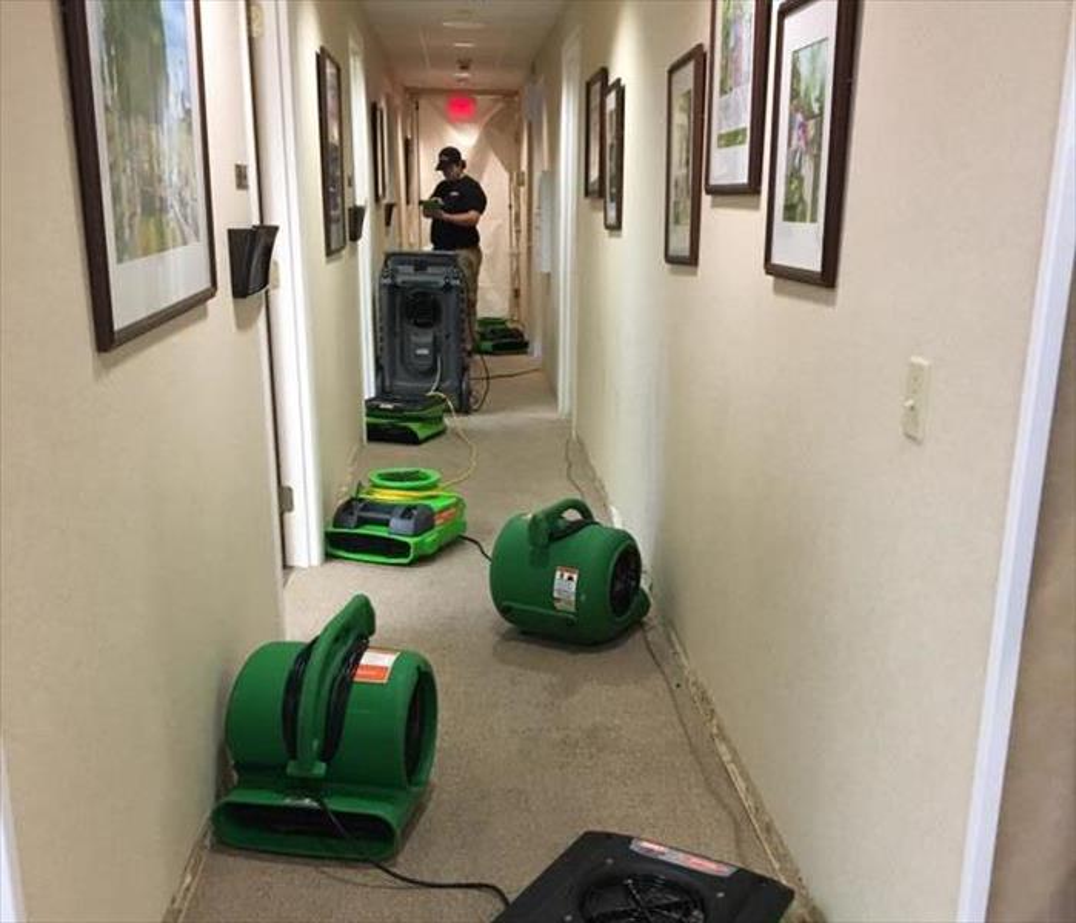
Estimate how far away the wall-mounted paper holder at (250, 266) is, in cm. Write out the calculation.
Edges: (252, 225), (252, 296)
True size ≈ 17.3 cm
Size in the image = 296 − 225 = 71 px
Focal length ≈ 1020 px
Distance = focal length × true size / size in the image = 1020 × 17.3 / 71 = 248.5 cm
